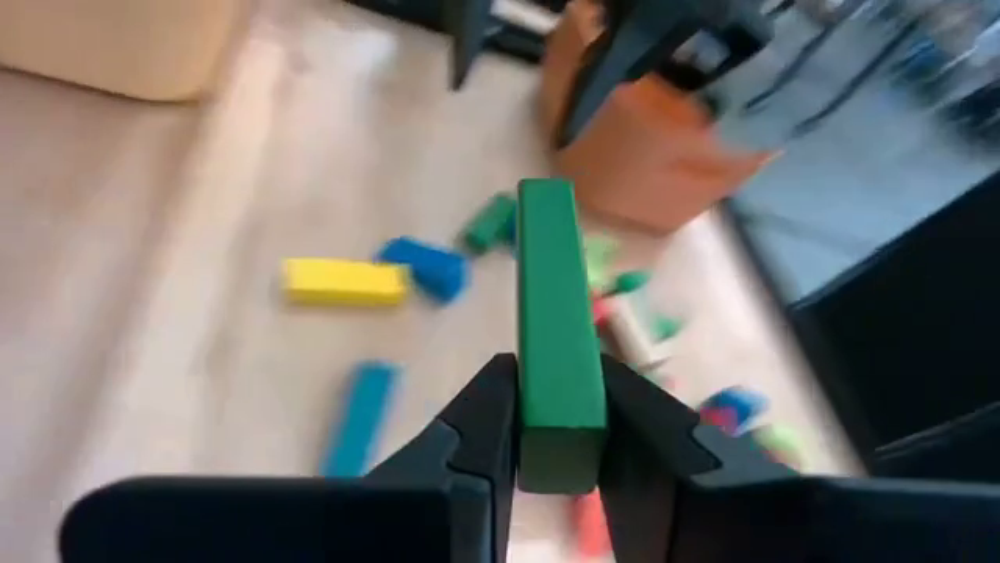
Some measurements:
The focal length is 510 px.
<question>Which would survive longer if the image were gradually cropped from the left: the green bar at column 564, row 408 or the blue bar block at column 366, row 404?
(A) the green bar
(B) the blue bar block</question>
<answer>(A)</answer>
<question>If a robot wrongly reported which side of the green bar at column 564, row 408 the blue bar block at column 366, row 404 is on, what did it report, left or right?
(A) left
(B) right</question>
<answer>(B)</answer>
